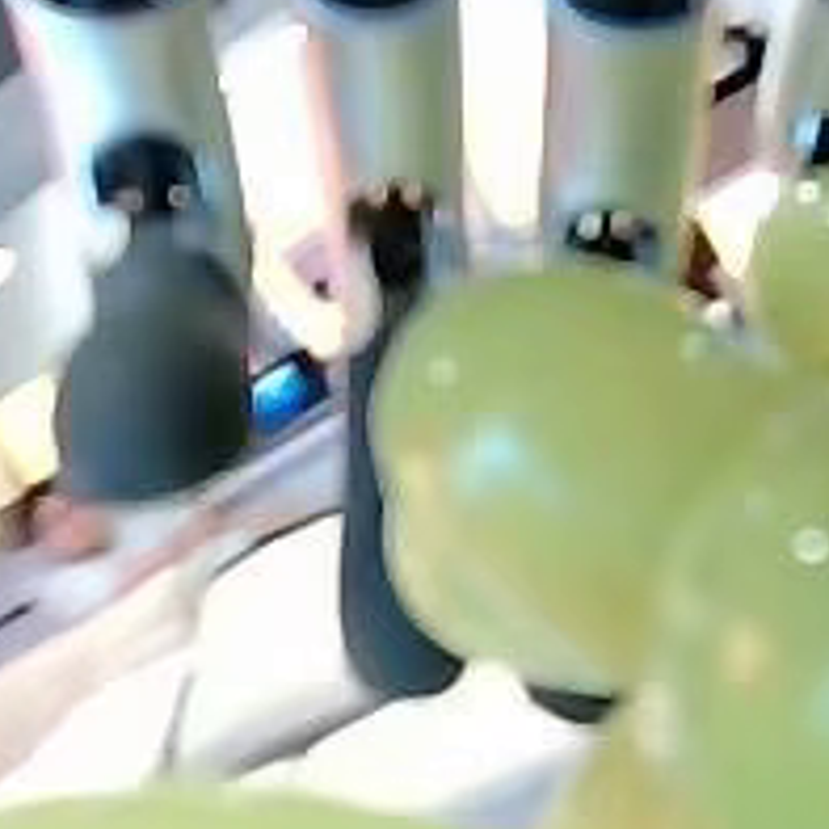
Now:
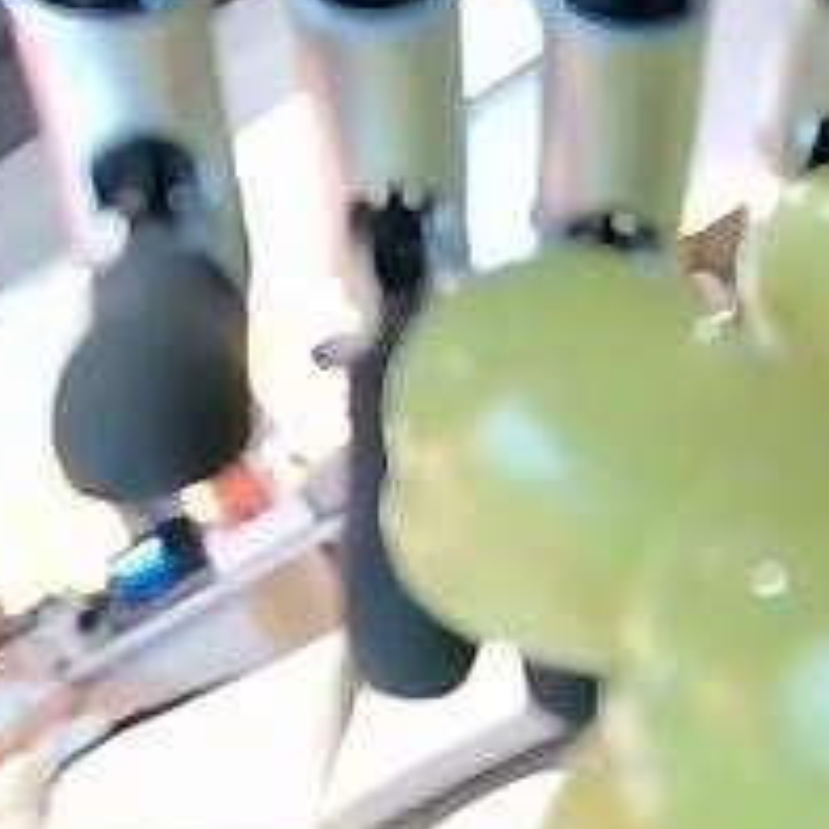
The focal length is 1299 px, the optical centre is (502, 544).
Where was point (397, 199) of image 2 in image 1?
on the gripper
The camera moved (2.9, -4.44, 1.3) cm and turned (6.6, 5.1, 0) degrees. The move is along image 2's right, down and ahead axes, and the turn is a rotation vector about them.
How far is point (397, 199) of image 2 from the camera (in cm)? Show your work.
In image 1: it moves with the camera, so can't triangulate
Depth ≈ 12.2 cm
